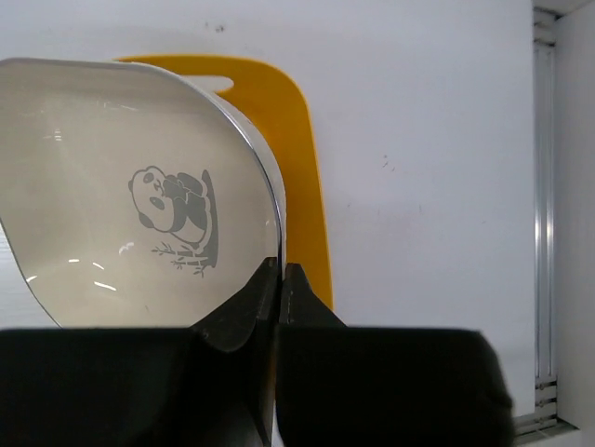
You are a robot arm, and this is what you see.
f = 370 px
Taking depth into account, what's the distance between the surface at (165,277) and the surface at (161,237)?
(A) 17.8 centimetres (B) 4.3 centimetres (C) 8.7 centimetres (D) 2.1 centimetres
D
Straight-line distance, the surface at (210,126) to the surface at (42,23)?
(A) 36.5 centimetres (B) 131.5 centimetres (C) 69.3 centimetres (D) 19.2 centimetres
A
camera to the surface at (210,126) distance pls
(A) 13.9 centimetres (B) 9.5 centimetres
A
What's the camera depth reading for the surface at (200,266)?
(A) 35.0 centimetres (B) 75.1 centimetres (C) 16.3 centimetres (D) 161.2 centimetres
C
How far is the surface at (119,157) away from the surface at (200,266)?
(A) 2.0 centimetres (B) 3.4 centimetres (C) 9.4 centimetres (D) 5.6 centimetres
D
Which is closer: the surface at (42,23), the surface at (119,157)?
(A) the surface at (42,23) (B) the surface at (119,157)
B
